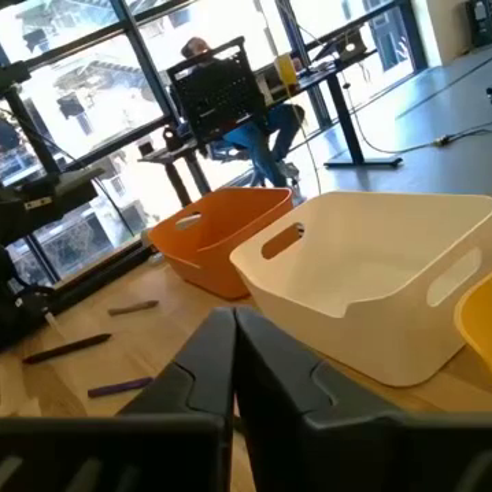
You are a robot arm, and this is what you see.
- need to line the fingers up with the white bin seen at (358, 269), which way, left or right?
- right
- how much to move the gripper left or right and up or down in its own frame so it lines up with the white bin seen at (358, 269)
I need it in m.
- 0.155 metres to the right, 0.124 metres down
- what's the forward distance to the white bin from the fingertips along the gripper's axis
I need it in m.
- 0.320 metres
